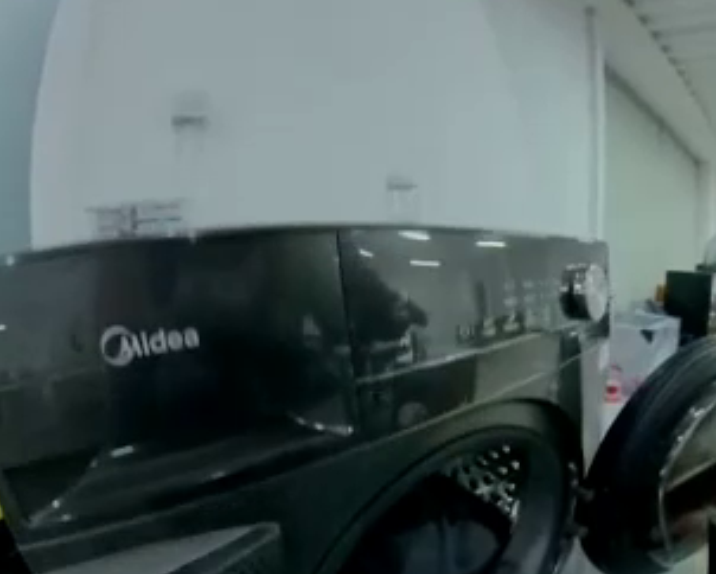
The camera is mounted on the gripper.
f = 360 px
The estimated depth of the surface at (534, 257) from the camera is 1.0 feet.
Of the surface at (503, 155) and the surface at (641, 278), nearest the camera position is the surface at (503, 155).
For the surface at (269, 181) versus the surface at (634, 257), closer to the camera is the surface at (269, 181).
